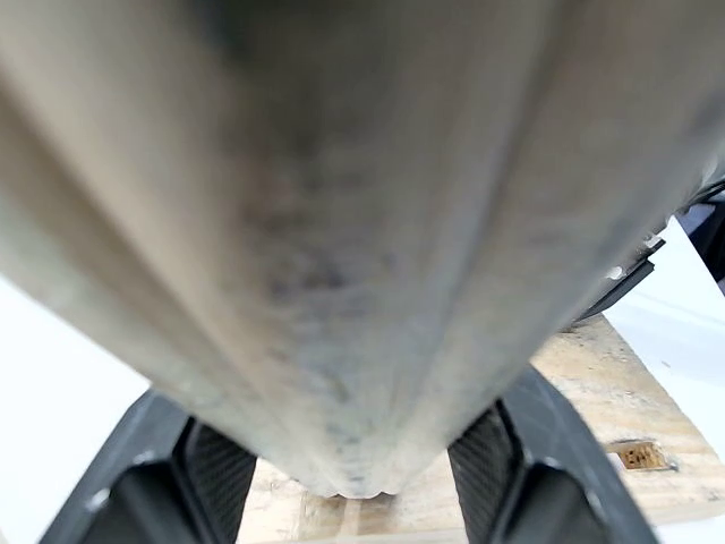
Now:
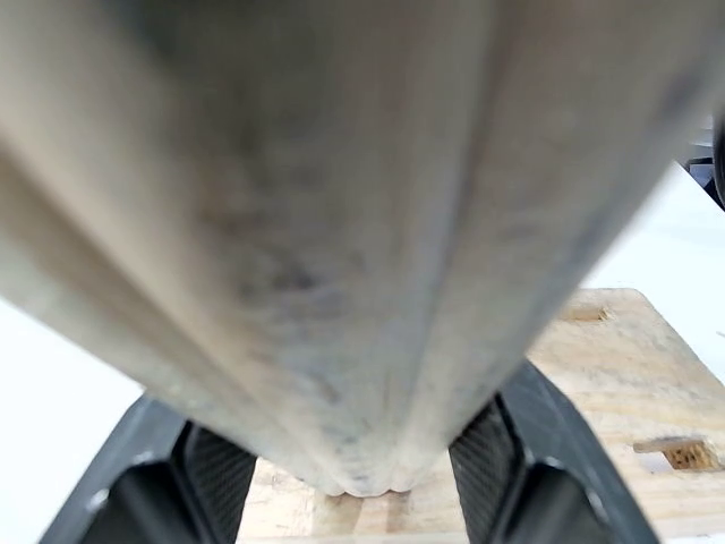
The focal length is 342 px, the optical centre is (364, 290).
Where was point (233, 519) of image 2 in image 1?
on the gripper
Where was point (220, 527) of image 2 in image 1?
on the gripper
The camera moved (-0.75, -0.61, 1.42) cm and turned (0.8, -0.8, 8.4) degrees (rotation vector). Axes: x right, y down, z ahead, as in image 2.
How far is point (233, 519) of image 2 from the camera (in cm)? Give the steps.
Match in image 1: it moves with the camera, so can't triangulate
Estimated depth ~ 7.0 cm
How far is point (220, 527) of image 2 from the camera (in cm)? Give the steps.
Match in image 1: it moves with the camera, so can't triangulate
Estimated depth ~ 6.5 cm
